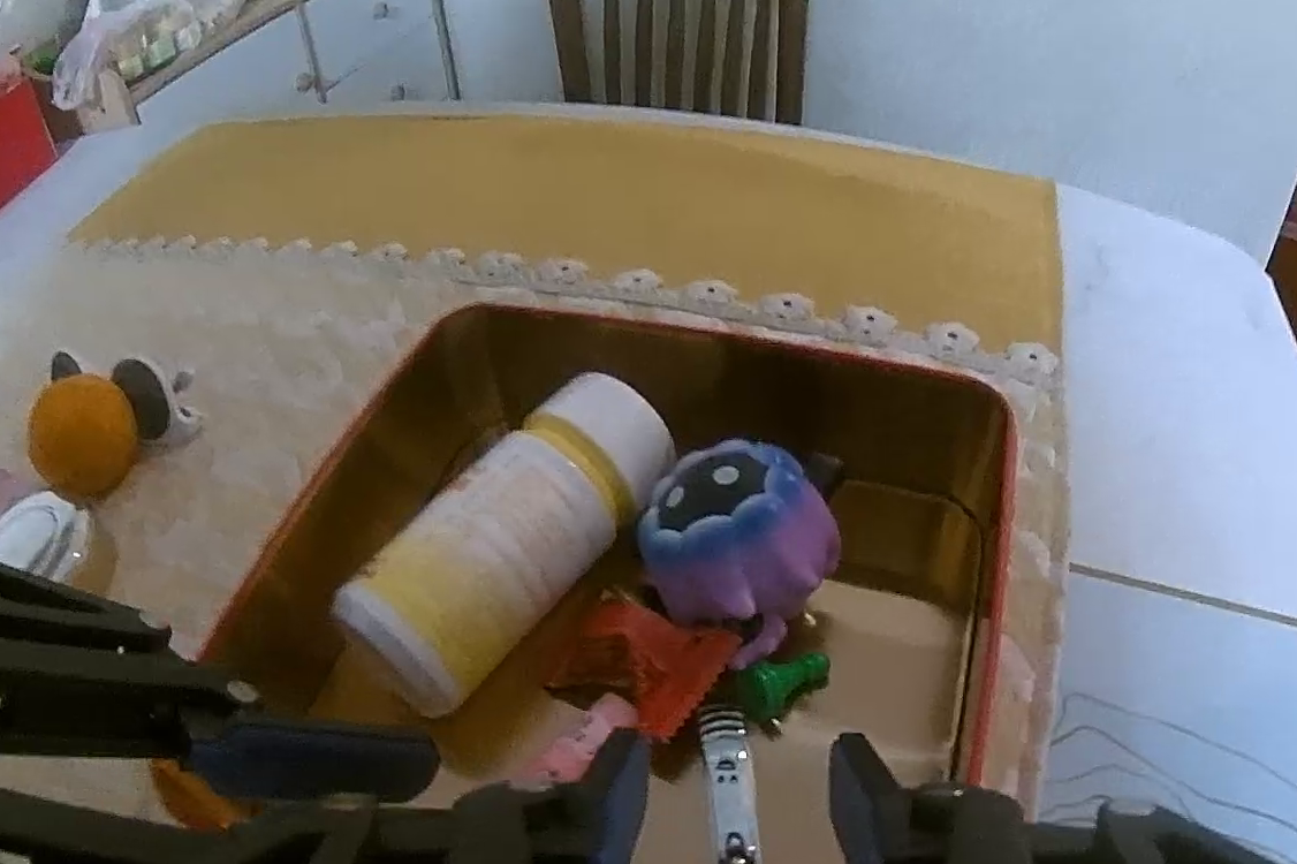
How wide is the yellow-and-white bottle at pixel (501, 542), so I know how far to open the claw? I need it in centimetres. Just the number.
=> 4.3
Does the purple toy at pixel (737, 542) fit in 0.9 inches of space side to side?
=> Nope.
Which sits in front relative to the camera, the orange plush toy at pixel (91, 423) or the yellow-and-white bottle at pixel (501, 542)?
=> yellow-and-white bottle
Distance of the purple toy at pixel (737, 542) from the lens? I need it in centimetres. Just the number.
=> 21.1
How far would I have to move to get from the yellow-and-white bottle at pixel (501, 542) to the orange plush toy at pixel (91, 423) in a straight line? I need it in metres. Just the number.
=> 0.217
